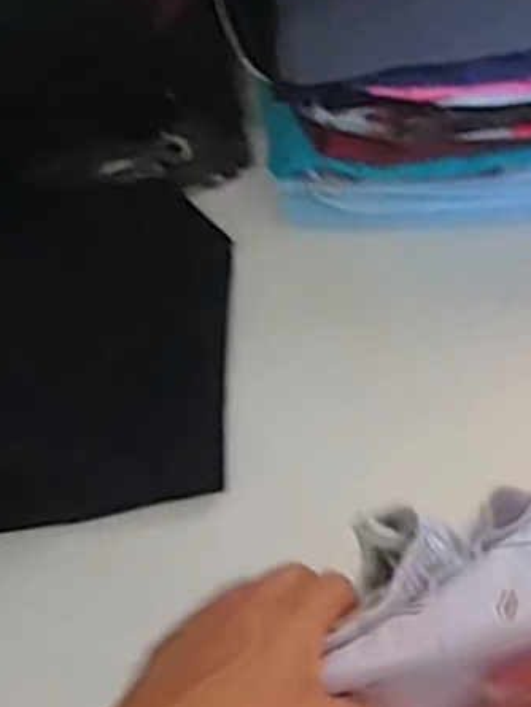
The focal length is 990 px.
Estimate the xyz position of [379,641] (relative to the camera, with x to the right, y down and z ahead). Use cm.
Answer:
(4.2, 10.7, 36.0)

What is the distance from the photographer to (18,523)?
22.66 inches

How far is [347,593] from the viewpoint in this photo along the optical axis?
385 millimetres

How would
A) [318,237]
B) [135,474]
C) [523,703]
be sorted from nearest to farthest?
1. [523,703]
2. [135,474]
3. [318,237]

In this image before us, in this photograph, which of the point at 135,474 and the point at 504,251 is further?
the point at 504,251

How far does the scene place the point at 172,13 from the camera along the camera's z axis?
673 mm

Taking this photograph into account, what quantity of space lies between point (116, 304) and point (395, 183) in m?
0.191

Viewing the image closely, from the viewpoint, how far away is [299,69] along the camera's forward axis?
1.863 feet

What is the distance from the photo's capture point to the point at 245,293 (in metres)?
0.644

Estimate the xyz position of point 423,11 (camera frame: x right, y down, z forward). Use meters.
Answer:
(0.094, -0.201, 0.586)

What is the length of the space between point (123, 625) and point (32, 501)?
0.315 ft

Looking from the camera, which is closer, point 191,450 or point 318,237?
point 191,450

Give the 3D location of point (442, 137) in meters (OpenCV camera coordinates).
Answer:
(0.109, -0.132, 0.605)

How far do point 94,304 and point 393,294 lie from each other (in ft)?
0.644

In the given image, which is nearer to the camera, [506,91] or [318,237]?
[506,91]

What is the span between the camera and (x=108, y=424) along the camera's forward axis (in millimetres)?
594

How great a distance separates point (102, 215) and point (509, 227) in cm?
26.7

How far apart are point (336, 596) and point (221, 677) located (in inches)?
2.75

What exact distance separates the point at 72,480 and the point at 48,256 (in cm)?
14.3

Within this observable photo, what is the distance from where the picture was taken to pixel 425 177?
2.055 ft

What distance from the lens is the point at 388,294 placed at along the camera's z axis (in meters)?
0.666

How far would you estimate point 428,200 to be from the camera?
637 millimetres

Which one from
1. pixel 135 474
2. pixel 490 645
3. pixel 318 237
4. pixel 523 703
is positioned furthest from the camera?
pixel 318 237
